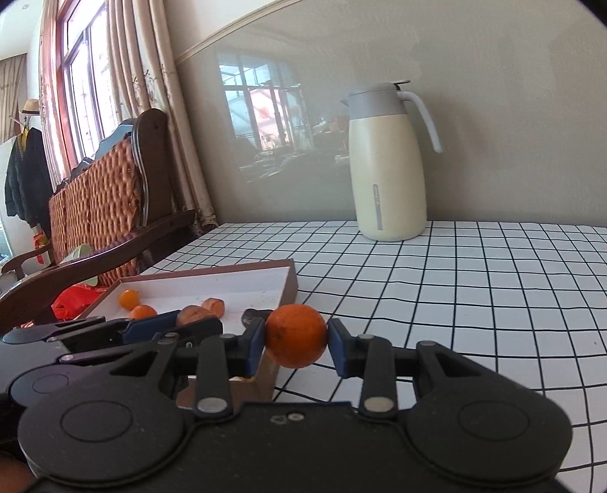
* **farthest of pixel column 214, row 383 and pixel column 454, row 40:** Pixel column 454, row 40.
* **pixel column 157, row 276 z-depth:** 0.429 metres.
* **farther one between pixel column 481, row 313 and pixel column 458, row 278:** Pixel column 458, row 278.
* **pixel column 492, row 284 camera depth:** 0.298 metres.
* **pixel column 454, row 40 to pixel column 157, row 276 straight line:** 0.698 metres.
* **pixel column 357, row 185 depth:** 0.469 metres.
